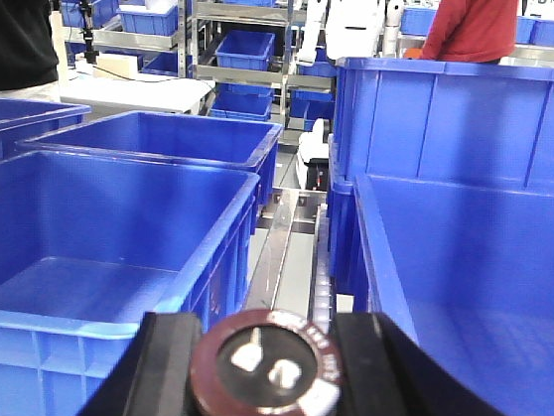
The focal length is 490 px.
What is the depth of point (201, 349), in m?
0.092
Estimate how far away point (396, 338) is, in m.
0.097
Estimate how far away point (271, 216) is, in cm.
101.2
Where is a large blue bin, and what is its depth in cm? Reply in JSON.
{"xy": [99, 240], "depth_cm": 70.6}
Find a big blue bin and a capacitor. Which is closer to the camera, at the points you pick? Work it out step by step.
Big blue bin: at (159, 136), depth ≈ 108.9 cm
Capacitor: at (265, 371), depth ≈ 8.8 cm
Compare the depths: 8.8 < 108.9
Closer to the camera: capacitor
